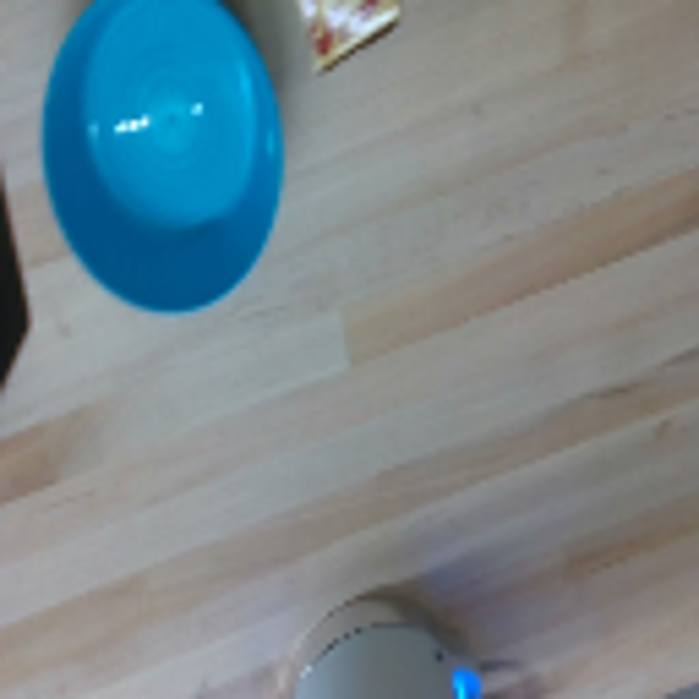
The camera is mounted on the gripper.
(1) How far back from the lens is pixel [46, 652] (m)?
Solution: Its depth is about 0.489 m.
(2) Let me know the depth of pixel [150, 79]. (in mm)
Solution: The camera is 368 mm from pixel [150, 79].
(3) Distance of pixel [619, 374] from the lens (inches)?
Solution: That's 18.8 in.
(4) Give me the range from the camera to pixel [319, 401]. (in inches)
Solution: Looks like 17.6 in.
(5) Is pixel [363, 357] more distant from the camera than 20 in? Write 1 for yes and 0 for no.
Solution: 0
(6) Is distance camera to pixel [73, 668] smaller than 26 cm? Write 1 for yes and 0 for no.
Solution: 0
